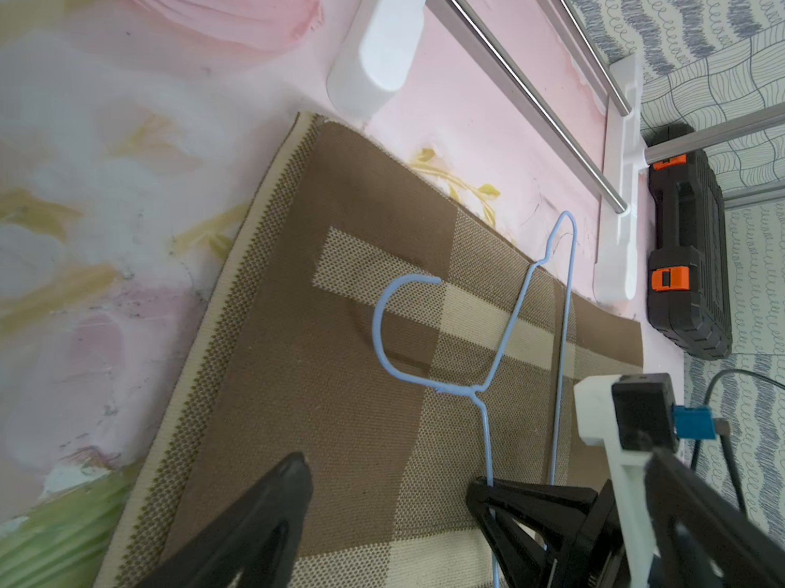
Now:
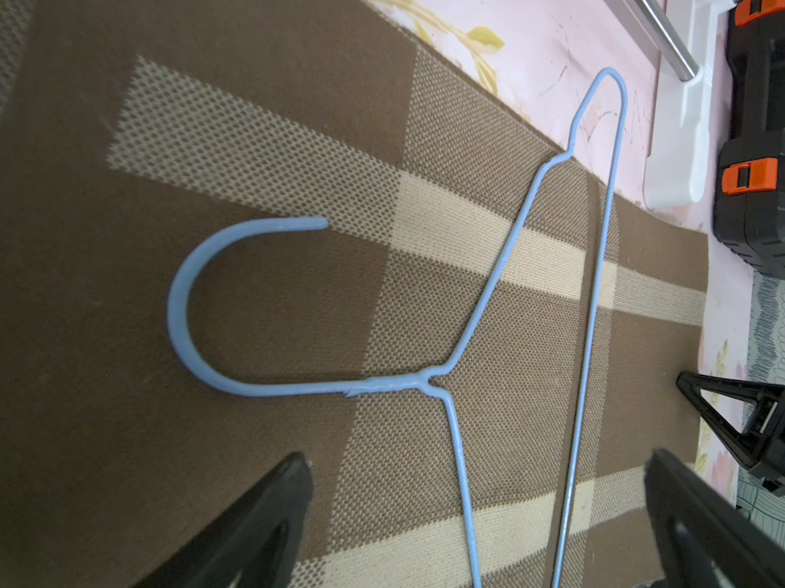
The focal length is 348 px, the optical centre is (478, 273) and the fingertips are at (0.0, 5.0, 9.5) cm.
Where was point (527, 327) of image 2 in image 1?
[518, 389]
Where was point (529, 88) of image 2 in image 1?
[515, 220]
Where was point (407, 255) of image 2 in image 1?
[448, 335]
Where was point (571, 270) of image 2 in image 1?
[545, 348]
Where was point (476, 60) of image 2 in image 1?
[483, 205]
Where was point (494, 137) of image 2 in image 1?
[498, 259]
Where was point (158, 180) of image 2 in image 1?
[332, 292]
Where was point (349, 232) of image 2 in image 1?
[419, 321]
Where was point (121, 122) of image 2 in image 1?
[320, 261]
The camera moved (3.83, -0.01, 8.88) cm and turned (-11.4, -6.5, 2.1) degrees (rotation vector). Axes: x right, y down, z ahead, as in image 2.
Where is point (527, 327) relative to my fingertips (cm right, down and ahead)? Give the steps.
Match in image 1: (518, 389)
Lens distortion: small
Corrected for the turn = (518, 389) rotated by (11.4, 6.5, -2.1) degrees = (559, 315)
Parallax in x = 559 - 527 = 32 px
Pixels from centre = 559 - 478 = 81 px
Depth = (focal length * move right - pixels from centre * move ahead) / parallax = (348 * 3.83 - 81 * 8.88) / 32 = (1332.84 - 719.28) / 32 = 613.56 / 32 = 19.2 cm
Right of the camera ~ 2.7 cm
Down from the camera ~ 2.8 cm
Offset = (right, down, depth) - fingertips = (2.7, 2.8, 19.2) - (0.0, 5.0, 9.5) = (2.7, -2.2, 9.7) cm
Between the fingers? no
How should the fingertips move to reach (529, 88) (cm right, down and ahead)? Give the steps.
Match in image 1: (515, 220)
Lens distortion: small, but non-square pixels can throw off triangulation
Estimated depth ~ 24.2 cm
Right of the camera ~ 3.6 cm
Down from the camera ~ -12.0 cm
Offset = (right, down, depth) - fingertips = (3.6, -12.0, 24.2) - (0.0, 5.0, 9.5) = (3.6, -17.0, 14.7) cm
Between the fingers? no
